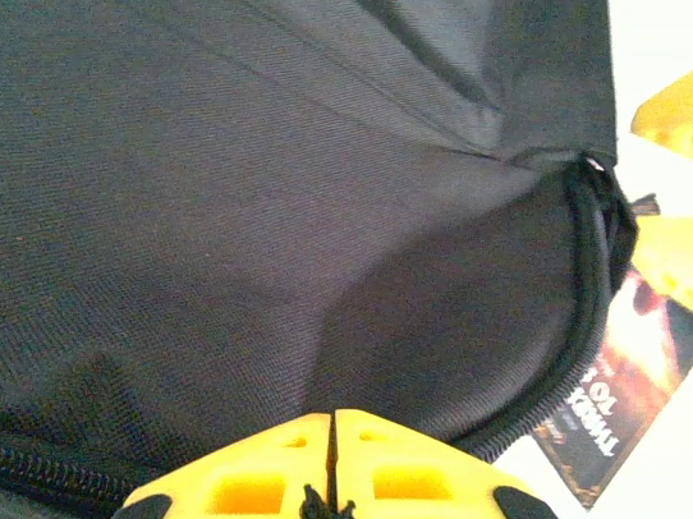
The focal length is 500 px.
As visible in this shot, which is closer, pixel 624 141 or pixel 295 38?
pixel 295 38

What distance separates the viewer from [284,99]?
220mm

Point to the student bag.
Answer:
[234, 200]

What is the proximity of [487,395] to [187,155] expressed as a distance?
0.139 metres

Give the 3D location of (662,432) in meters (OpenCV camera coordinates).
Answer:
(0.246, 0.135, 0.401)

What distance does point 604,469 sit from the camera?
1.221ft

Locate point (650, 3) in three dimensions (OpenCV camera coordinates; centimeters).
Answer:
(29.5, -25.0, 49.3)

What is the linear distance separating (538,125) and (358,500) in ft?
0.810

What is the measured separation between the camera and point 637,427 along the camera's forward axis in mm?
387

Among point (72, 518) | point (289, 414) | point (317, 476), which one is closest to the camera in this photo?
point (317, 476)

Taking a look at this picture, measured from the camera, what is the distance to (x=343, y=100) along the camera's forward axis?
236 mm

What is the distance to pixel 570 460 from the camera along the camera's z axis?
0.360m

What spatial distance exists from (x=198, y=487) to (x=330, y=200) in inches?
6.56

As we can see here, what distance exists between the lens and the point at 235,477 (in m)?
0.071

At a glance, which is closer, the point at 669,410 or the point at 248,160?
the point at 248,160

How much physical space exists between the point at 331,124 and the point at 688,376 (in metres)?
0.375

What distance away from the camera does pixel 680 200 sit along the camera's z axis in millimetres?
452

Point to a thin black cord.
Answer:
[326, 517]

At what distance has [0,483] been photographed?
0.118 metres
